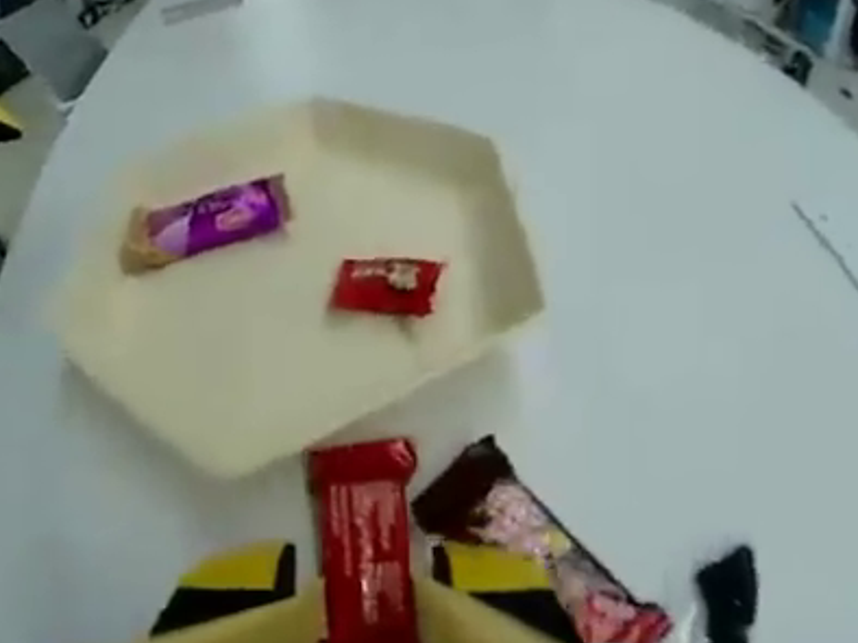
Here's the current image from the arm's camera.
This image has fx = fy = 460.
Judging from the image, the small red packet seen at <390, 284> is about 4 cm long.
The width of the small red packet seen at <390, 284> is 2 cm.
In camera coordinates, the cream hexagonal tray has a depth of 18 cm.
